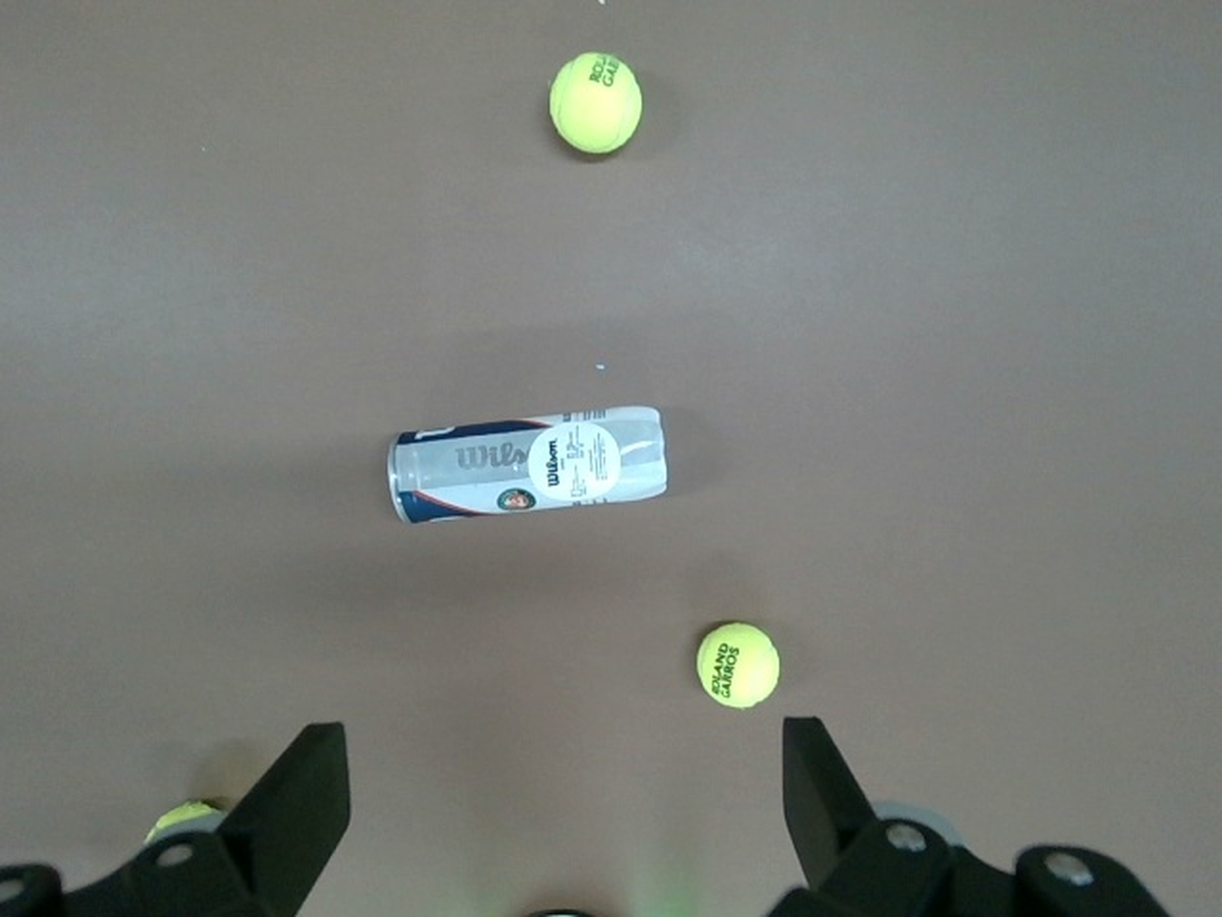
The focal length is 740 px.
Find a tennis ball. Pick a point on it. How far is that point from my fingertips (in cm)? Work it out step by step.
Where the fingertips would meet: pixel (566, 730), depth ~ 16.4 cm
Tennis ball: pixel (596, 94), depth ~ 52.3 cm
Forward = object depth - fingertip depth = 52.3 - 16.4 = 35.9 cm
Right of the fingertips ~ -0.3 cm
Down from the fingertips ~ -32.1 cm
Distance = sqrt(forward**2 + right**2 + down**2) = sqrt(35.9**2 + (-0.3)**2 + (-32.1)**2) = 48.2 cm
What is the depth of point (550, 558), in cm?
64.5
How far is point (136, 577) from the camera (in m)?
0.653
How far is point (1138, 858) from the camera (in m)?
0.685
